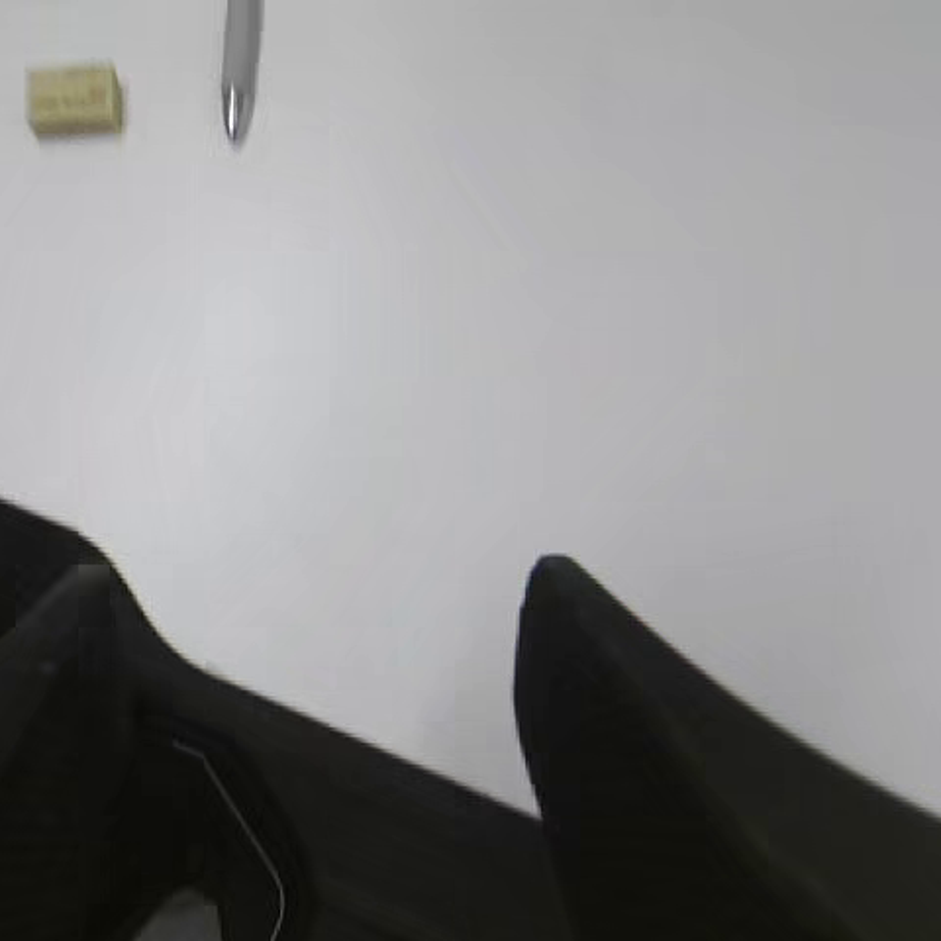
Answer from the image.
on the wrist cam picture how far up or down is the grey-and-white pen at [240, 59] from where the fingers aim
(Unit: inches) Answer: Target offset 2.0 in up.
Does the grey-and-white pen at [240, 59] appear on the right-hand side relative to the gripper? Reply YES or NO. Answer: NO.
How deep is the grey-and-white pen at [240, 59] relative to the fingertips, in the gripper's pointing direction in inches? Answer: About 11.0 in.
